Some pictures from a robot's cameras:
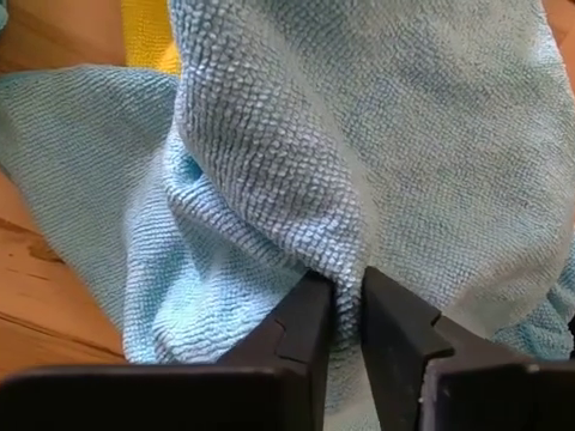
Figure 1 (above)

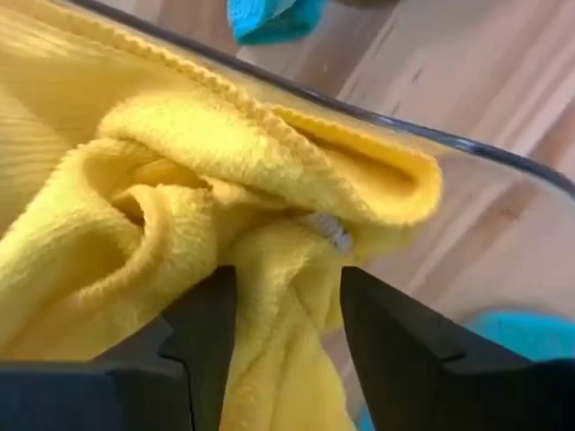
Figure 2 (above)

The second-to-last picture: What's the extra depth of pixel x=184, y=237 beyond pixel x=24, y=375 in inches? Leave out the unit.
4.0

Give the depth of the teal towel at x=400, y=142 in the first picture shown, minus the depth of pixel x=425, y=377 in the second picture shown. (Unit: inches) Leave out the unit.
2.2

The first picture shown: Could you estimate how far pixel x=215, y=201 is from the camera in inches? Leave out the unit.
4.4

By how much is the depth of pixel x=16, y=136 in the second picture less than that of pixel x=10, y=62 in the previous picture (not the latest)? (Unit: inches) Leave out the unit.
2.9

